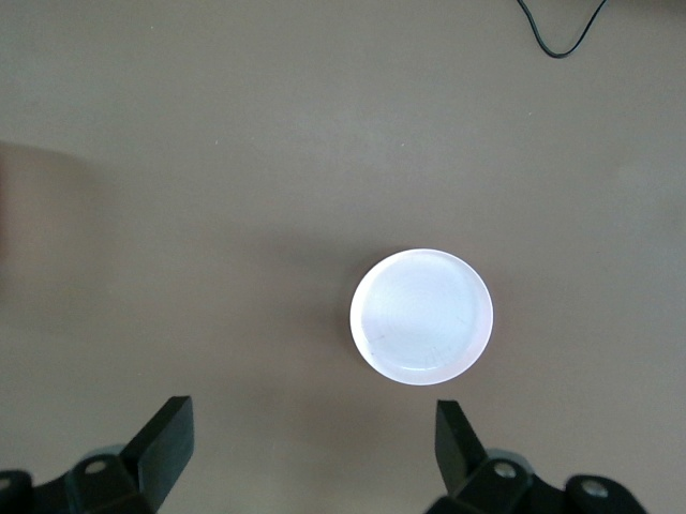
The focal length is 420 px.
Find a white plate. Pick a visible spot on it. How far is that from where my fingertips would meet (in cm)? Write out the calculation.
Where the fingertips would meet: at (318, 409), depth ≈ 16.4 cm
White plate: at (422, 307), depth ≈ 55.4 cm
Ahead = object depth − fingertip depth = 55.4 − 16.4 = 39.0 cm
Right of the fingertips ≈ 11.4 cm
Down from the fingertips ≈ 0.6 cm
Straight-line distance = √(ahead² + right² + down²) = √(39.0² + 11.4² + 0.6²) = 40.6 cm
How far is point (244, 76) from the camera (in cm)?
52.5
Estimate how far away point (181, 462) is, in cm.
14.1
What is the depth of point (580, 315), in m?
0.548
